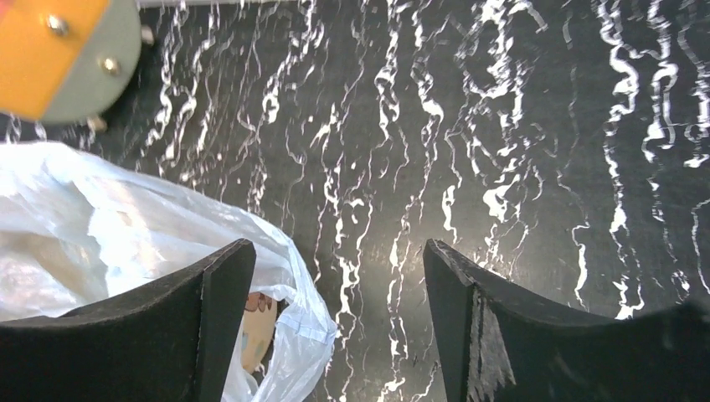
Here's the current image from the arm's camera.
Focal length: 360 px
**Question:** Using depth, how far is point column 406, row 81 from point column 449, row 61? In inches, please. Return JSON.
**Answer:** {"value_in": 2.4}

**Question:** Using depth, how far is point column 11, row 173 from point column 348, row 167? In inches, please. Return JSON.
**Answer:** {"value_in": 12.2}

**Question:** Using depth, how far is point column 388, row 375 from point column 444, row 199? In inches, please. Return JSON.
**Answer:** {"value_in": 8.1}

